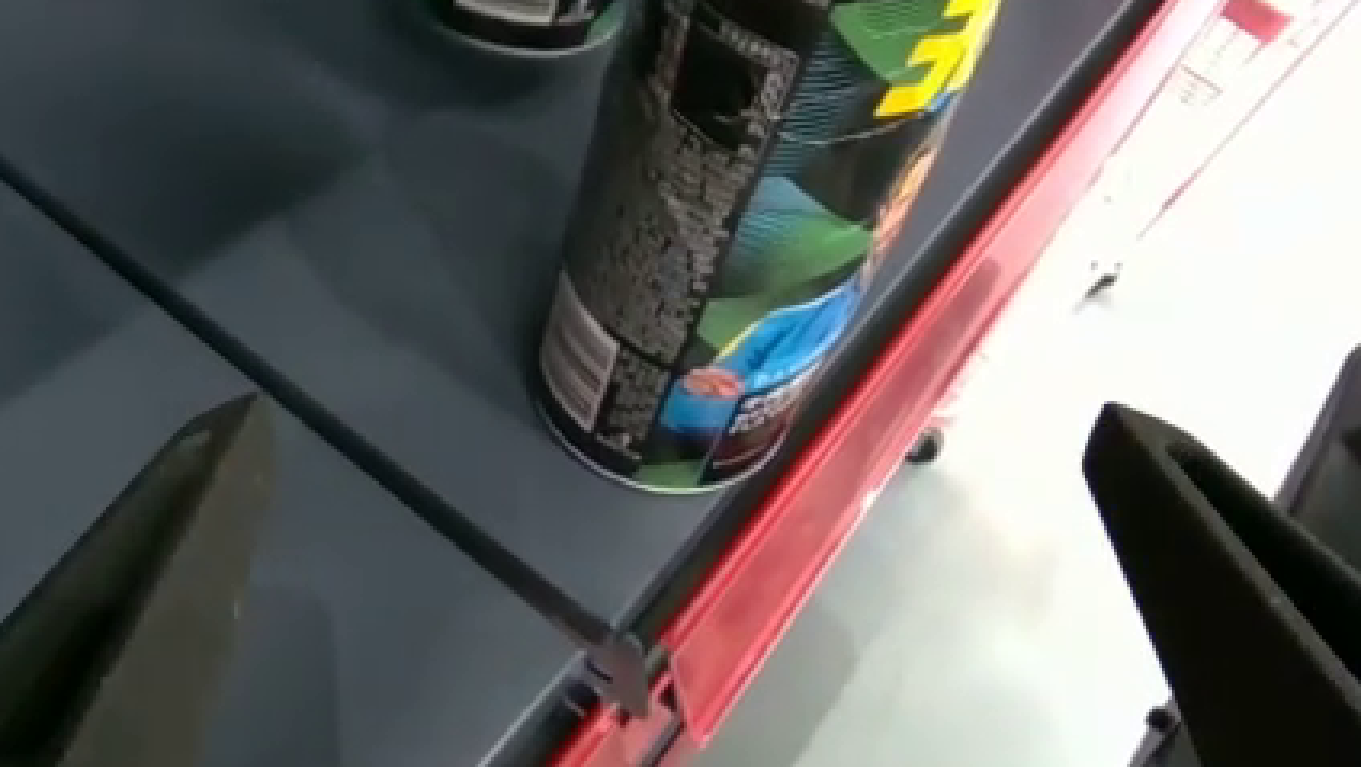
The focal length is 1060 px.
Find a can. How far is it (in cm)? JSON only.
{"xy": [807, 43], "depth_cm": 15.2}
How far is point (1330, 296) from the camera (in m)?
1.718
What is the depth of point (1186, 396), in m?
1.612
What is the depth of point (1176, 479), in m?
0.112
